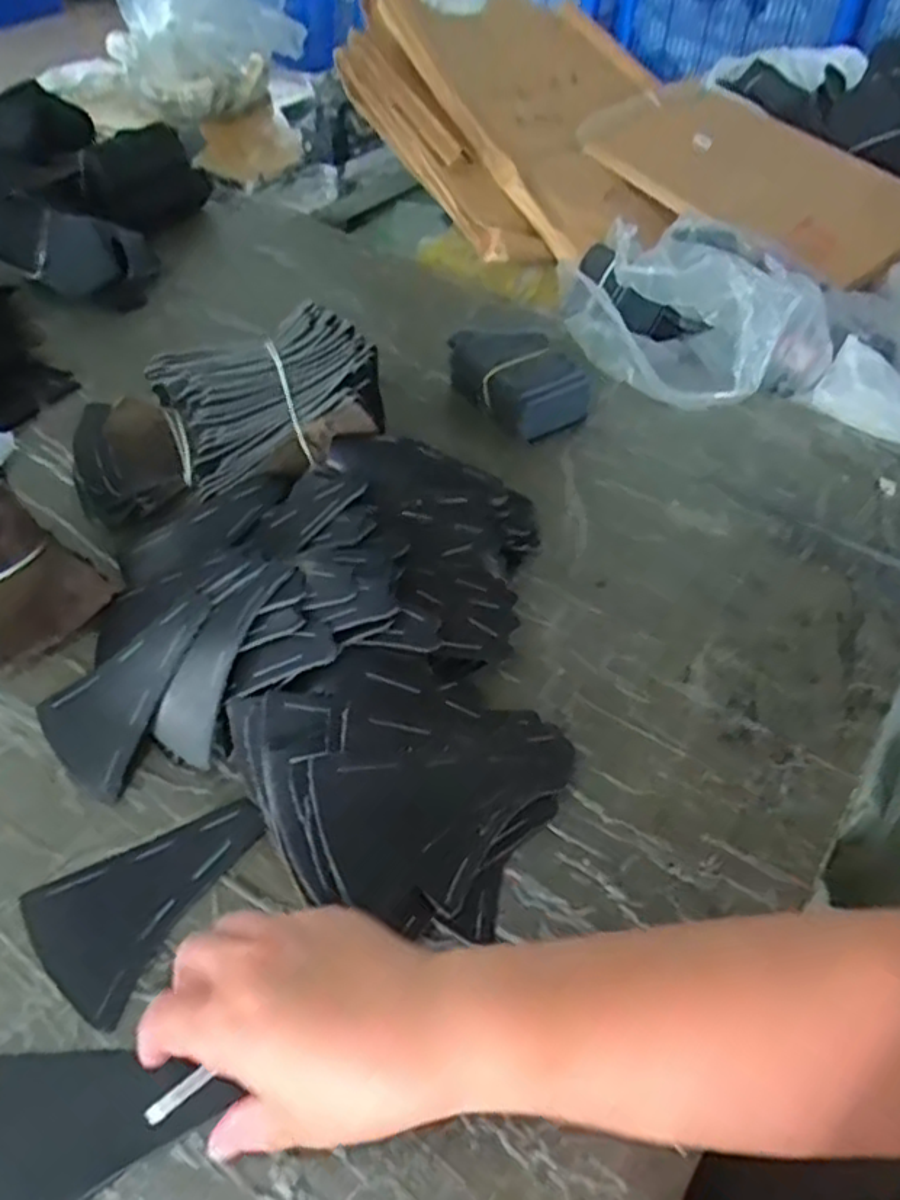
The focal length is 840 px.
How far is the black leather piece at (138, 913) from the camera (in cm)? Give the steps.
Edges: (28, 935), (265, 831)
Real span ~ 13.1 cm
Span in the image = sqrt((265 - 28)**2 + (935 - 831)**2) = 259 px
Depth = focal length * real span / span in the image = 840 * 13.1 / 259 = 42.5 cm
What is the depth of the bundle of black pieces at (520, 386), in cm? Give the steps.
Edges: (460, 331), (577, 424)
Real span ~ 12.4 cm
Span in the image = sqrt((577 - 460)**2 + (424 - 331)**2) = 149 px
Depth = focal length * real span / span in the image = 840 * 12.4 / 149 = 69.9 cm
